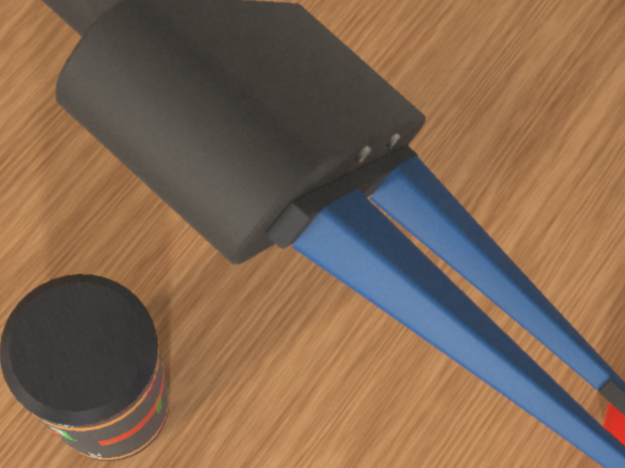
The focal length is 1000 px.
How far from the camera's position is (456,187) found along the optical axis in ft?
1.696

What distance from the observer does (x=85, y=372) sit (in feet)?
1.097

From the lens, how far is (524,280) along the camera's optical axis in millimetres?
306

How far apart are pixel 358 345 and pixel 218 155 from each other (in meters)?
0.277

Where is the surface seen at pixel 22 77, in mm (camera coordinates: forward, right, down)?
(511, -147, -79)

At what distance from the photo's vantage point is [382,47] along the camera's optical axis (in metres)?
0.538

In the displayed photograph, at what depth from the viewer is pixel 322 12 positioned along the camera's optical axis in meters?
0.541

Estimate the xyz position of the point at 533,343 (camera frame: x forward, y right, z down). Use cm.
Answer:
(49.5, 11.1, 5.5)

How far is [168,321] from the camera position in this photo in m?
0.479

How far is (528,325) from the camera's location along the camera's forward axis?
298mm

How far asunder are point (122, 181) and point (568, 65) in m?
0.248

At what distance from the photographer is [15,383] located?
1.089ft

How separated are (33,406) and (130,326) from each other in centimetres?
4.1

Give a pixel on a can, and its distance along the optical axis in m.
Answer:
[87, 365], 0.335 m
